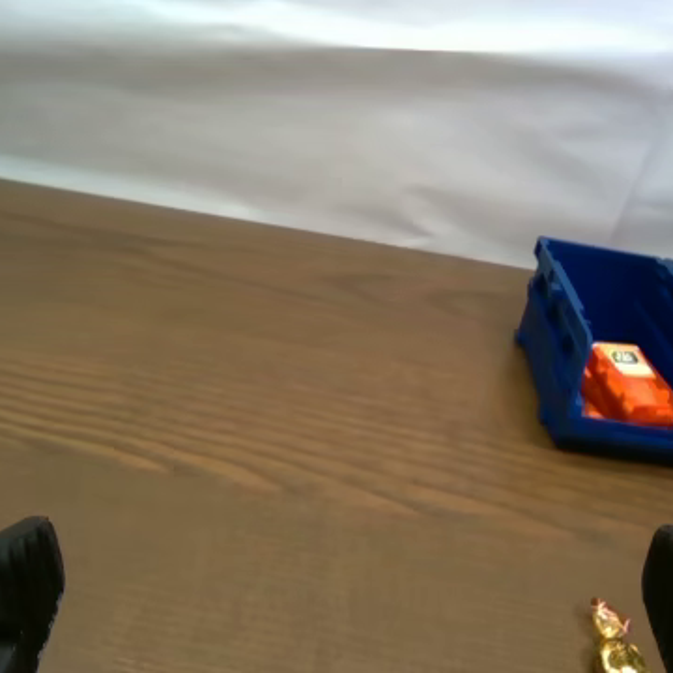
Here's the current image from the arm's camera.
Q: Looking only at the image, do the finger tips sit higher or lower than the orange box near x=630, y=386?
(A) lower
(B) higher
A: (A) lower
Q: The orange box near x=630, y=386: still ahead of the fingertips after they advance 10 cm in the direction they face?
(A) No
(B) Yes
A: (B) Yes
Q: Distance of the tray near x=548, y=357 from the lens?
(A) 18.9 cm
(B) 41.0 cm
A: (B) 41.0 cm
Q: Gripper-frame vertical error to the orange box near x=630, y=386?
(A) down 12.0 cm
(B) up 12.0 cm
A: (A) down 12.0 cm
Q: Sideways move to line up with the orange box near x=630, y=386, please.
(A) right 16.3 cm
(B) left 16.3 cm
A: (A) right 16.3 cm
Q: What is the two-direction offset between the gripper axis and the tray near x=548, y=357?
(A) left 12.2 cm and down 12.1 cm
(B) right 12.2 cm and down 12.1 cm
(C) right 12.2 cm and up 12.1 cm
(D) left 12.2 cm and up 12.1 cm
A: (B) right 12.2 cm and down 12.1 cm
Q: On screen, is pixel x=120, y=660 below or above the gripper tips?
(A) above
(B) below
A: (B) below
